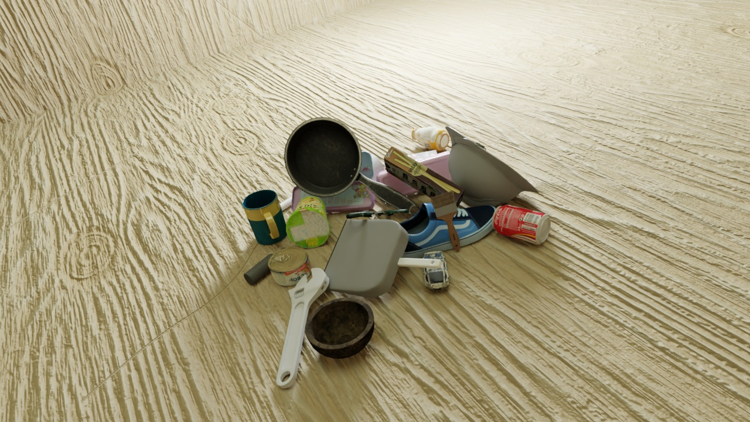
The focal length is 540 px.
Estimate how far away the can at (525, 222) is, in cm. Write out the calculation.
Opposite edges: (493, 216), (549, 230)
Physical size ≈ 11.8 cm
Apparent size = √((549 − 493)² + (230 − 216)²) = 58 px
Depth = focal length × physical size ÷ apparent size = 540 × 11.8 ÷ 58 = 109.9 cm
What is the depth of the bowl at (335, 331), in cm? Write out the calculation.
Opposite edges: (305, 328), (374, 328)
Physical size ≈ 12.1 cm
Apparent size = 374 − 305 = 69 px
Depth = focal length × physical size ÷ apparent size = 540 × 12.1 ÷ 69 = 94.7 cm
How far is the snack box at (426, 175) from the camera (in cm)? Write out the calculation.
Opposite edges: (385, 156), (460, 202)
Physical size ≈ 19.8 cm
Apparent size = √((460 − 385)² + (202 − 156)²) = 88 px
Depth = focal length × physical size ÷ apparent size = 540 × 19.8 ÷ 88 = 121.5 cm
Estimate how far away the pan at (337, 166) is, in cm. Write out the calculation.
Opposite edges: (326, 117), (408, 211)
Physical size ≈ 29.3 cm
Apparent size = √((408 − 326)² + (211 − 117)²) = 125 px
Depth = focal length × physical size ÷ apparent size = 540 × 29.3 ÷ 125 = 126.6 cm
